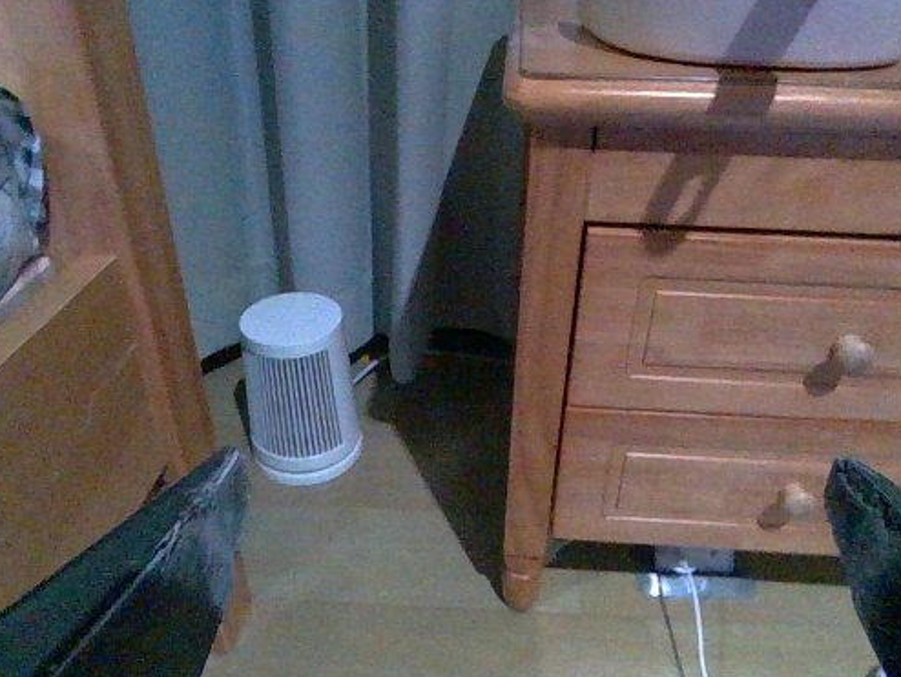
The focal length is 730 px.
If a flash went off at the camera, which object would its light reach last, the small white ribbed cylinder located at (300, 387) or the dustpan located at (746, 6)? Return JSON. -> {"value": "the small white ribbed cylinder"}
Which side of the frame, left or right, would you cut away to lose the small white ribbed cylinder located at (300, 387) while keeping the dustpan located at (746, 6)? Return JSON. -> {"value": "left"}
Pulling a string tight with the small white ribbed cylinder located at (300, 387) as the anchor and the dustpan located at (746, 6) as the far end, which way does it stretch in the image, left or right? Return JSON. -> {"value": "right"}
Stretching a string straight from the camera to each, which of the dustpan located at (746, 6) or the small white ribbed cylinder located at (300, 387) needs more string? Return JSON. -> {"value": "the small white ribbed cylinder"}
